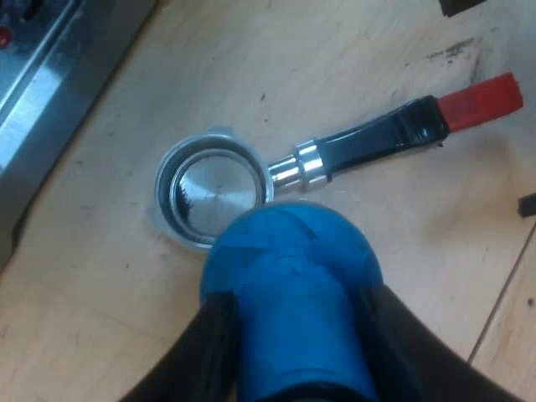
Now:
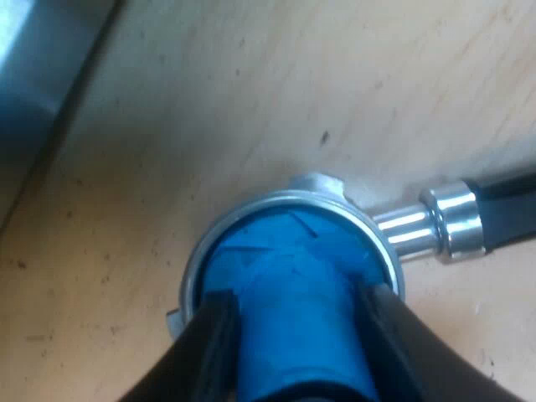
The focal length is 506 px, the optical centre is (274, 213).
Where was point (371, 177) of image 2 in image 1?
[289, 120]
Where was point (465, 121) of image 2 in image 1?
[343, 92]
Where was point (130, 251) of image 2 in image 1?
[146, 155]
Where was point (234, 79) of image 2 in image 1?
[211, 62]
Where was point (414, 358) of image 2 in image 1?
on the gripper
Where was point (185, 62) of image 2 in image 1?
[185, 52]
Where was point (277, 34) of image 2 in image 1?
[237, 40]
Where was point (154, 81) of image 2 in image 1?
[167, 61]
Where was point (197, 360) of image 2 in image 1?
on the gripper
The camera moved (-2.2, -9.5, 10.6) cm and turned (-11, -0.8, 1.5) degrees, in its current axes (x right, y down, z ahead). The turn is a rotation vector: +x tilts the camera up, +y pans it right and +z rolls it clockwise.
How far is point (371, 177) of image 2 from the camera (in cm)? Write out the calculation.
In image 1: (289, 120)
Lens distortion: small
Without the rotation = (289, 120) rotated by (11, 0.8, -1.5) degrees = (293, 14)
Parallax in y = 14 - 177 = -163 px
Pixels from centre = 14 - 213 = -199 px
Depth = (focal length × move down - pixels from centre × move ahead) / parallax = (506 × (-9.5) - (-199) × 10.6) / (-163) = (-4807 - (-2109.4)) / (-163) = -2697.6 / (-163) = 16.5 cm
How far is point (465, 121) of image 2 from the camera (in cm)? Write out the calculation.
In image 1: (343, 92)
Lens distortion: small
Without the rotation = (343, 92) rotated by (11, 0.8, -1.5) degrees = (350, -19)
Parallax in y = -19 - 121 = -140 px
Pixels from centre = -19 - 213 = -232 px
Depth = (focal length × move down - pixels from centre × move ahead) / parallax = (506 × (-9.5) - (-232) × 10.6) / (-140) = (-4807 - (-2459.2)) / (-140) = -2347.8 / (-140) = 16.8 cm
